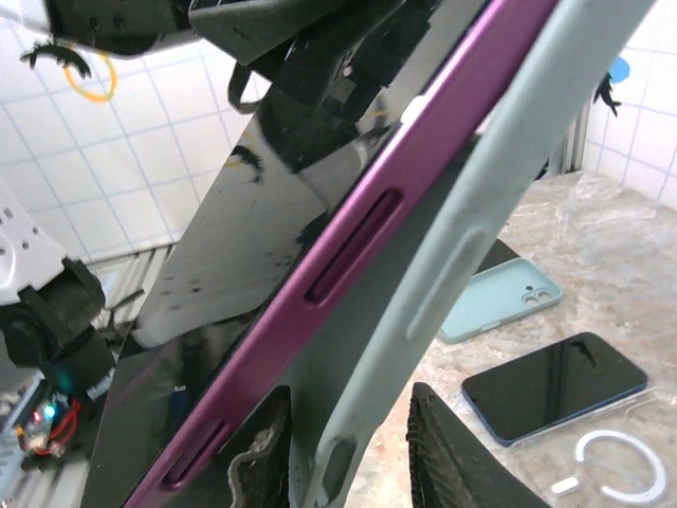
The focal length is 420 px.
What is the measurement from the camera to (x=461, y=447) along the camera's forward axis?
0.211 ft

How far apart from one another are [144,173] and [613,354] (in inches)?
26.49

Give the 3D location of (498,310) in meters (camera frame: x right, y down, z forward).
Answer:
(0.171, 0.061, 0.451)

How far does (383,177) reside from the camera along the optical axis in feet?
0.20

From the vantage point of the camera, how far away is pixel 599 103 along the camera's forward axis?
68.5 cm

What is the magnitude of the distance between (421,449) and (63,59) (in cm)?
69.8

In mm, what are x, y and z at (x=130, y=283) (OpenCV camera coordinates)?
(-332, 45, 644)

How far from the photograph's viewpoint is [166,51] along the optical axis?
1.910 feet

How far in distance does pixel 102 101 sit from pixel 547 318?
0.66 meters

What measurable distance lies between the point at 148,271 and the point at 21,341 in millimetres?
299

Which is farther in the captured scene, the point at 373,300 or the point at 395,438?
the point at 395,438

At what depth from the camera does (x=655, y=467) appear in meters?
0.30

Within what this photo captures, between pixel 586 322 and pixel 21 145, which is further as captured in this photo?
pixel 21 145

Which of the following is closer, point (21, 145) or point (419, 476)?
point (419, 476)

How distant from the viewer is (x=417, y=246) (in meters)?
0.07

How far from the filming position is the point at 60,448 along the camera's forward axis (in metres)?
0.39

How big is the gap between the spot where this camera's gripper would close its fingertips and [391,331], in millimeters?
38

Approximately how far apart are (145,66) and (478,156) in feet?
2.16

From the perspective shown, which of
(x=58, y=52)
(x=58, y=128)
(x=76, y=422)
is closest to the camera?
(x=76, y=422)

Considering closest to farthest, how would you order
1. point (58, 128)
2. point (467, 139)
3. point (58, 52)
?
point (467, 139)
point (58, 52)
point (58, 128)

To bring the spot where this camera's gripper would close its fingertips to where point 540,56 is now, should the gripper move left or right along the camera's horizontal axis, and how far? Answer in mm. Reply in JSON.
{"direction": "right", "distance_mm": 25}

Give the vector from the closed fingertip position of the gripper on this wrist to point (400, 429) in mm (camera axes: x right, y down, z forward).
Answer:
(48, 117, 263)

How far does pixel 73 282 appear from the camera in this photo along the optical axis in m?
0.41

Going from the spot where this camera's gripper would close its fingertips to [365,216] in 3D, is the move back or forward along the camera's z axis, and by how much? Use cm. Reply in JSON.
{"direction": "back", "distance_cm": 3.0}

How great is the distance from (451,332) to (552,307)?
12.1 centimetres

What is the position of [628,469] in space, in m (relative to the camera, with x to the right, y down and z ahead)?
(0.209, 0.157, 0.299)

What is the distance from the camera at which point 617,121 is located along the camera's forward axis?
2.151ft
